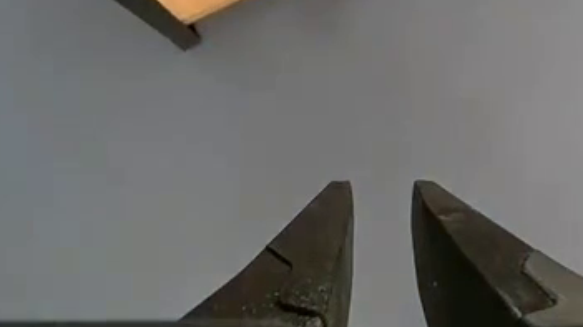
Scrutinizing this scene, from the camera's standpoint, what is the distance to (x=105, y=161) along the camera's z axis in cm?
29.8

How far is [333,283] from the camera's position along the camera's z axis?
2.64 inches

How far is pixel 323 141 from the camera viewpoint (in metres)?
0.295

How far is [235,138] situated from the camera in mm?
296

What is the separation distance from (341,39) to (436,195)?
0.681ft

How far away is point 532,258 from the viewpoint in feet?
0.239

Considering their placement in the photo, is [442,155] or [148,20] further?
[442,155]

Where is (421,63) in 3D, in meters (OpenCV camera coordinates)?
(0.072, -0.055, 0.292)

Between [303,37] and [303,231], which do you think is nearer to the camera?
[303,231]

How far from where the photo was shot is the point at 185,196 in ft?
0.978

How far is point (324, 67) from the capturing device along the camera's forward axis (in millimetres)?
293

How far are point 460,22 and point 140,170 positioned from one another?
0.194 meters

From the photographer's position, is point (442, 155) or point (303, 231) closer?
point (303, 231)

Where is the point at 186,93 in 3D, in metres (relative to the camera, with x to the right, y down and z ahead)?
(-0.056, -0.038, 0.296)

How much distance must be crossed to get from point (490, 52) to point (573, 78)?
5.1 centimetres

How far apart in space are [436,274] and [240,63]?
223 millimetres

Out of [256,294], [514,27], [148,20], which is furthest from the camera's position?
[514,27]

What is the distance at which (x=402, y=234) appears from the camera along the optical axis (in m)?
0.296

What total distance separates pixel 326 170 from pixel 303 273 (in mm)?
227

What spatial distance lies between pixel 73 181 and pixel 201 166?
68mm

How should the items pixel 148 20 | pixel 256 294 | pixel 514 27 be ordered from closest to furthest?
pixel 256 294, pixel 148 20, pixel 514 27

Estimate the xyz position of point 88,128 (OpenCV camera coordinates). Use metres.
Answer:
(-0.107, -0.019, 0.298)

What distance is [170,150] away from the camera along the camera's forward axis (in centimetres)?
29.7
